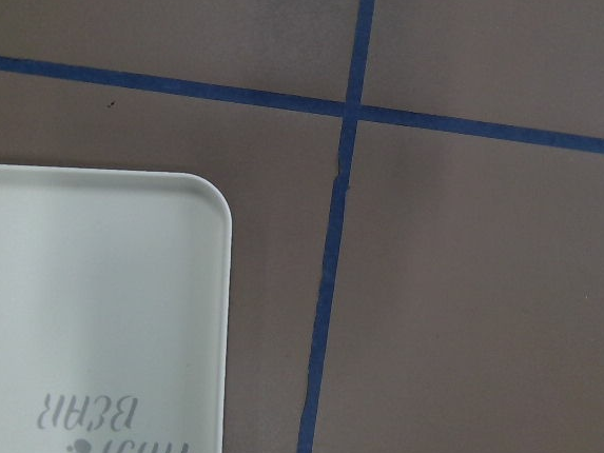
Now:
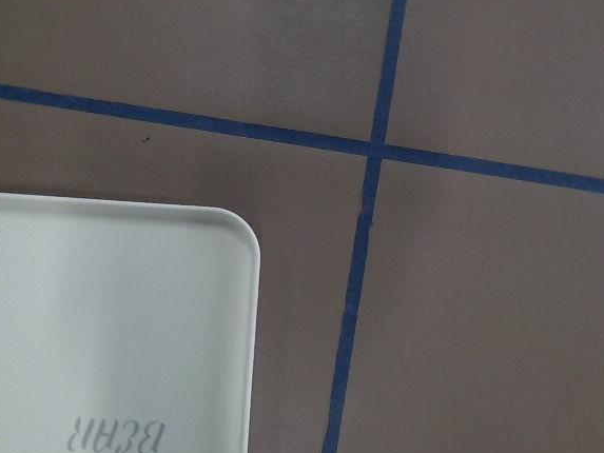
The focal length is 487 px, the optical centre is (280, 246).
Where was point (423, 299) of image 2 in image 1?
[402, 265]
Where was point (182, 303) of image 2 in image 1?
[153, 274]
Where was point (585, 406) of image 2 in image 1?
[570, 371]
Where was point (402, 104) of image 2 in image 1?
[377, 62]
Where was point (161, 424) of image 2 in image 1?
[134, 398]
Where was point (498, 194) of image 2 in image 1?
[478, 155]
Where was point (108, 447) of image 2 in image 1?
[79, 423]
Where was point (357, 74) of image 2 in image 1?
[331, 31]
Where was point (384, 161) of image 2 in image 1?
[360, 122]
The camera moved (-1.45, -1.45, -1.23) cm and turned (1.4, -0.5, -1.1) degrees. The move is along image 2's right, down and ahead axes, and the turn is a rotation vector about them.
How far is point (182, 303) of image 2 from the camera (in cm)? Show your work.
Same point in image 1: (153, 274)
Lens distortion: small
Corrected for the turn = (153, 274) rotated by (-1.4, 0.5, 1.1) degrees = (157, 283)
Shift in x = 157 - 182 = -25 px
Pixels from centre = 157 - 280 = -123 px
Depth = (focal length * move right - pixels from centre * move ahead) / shift = (487 * (-1.45) - (-123) * (-1.23)) / (-25) = (-706.15 - 151.29) / (-25) = -857.44 / (-25) = 34.3 cm
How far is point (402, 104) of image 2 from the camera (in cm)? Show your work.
Same point in image 1: (377, 62)
Lens distortion: small
Corrected for the turn = (377, 62) rotated by (-1.4, 0.5, 1.1) degrees = (384, 77)
Shift in y = 77 - 104 = -27 px
Pixels from centre = 77 - 246 = -169 px
Depth = (focal length * move down - pixels from centre * move ahead) / shift = (487 * (-1.45) - (-169) * (-1.23)) / (-27) = (-706.15 - 207.87) / (-27) = -914.02 / (-27) = 33.9 cm
